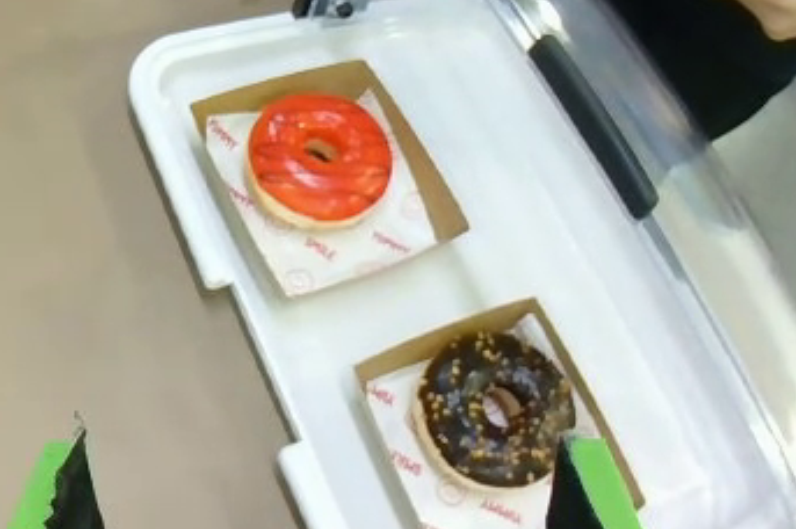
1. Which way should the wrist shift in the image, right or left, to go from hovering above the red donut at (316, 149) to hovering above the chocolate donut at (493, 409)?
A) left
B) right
B
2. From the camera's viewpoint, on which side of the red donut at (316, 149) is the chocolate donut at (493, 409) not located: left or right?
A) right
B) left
B
